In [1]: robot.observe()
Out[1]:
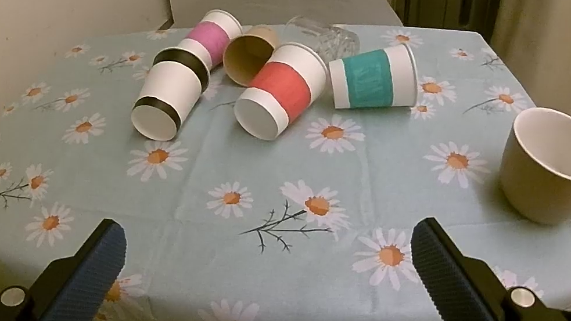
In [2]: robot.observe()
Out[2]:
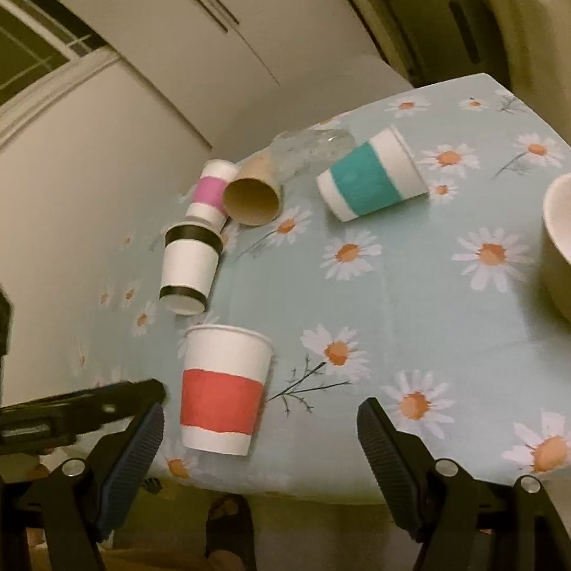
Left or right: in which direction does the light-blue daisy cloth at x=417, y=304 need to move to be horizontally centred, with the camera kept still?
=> Left
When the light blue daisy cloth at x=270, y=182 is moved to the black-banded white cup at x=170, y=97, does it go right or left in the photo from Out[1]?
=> Left
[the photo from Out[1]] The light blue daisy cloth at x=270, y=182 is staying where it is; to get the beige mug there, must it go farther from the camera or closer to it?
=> Farther
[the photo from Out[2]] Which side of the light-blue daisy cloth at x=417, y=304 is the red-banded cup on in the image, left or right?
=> Left
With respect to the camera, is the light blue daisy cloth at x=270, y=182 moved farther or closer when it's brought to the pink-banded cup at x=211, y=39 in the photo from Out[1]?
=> Farther
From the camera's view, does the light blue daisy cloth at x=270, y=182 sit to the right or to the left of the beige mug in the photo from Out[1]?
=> Left
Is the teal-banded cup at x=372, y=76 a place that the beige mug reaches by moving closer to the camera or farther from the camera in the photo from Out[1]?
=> Farther
